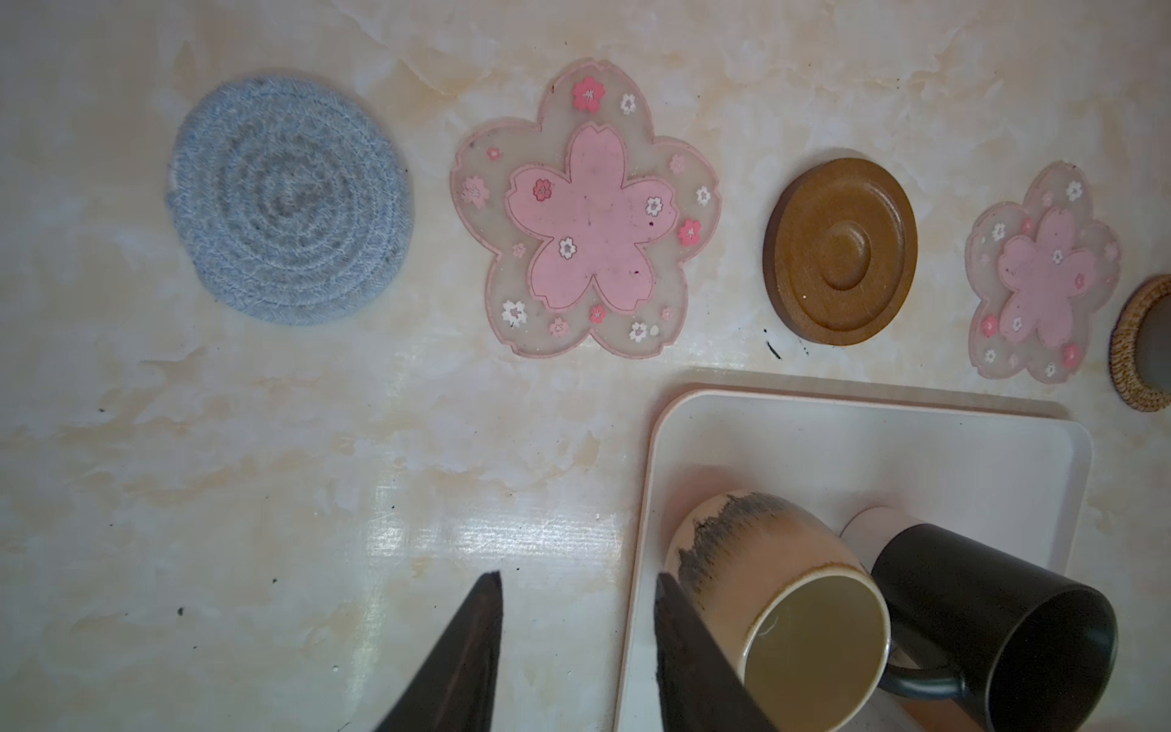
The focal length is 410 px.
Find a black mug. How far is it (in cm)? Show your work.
Position in the image: (1006, 631)
Opposite edges: (938, 698), (998, 550)
Size in the image = √((998 − 938)² + (698 − 550)²) = 160 px
Actual size ≈ 8.4 cm
Depth = focal length × actual size ÷ size in the image = 410 × 8.4 ÷ 160 = 21.5 cm
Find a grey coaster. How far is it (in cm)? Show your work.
Position in the image: (290, 194)
Opposite edges: (186, 247), (392, 147)
Size in the image = √((392 − 186)² + (247 − 147)²) = 229 px
Actual size ≈ 10.4 cm
Depth = focal length × actual size ÷ size in the image = 410 × 10.4 ÷ 229 = 18.6 cm
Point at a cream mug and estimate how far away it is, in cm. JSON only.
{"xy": [746, 550], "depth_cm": 19.9}
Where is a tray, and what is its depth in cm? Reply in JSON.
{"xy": [990, 474], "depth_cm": 32.2}
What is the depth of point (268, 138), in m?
0.192
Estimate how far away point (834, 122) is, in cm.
26.0
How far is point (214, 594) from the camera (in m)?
0.216
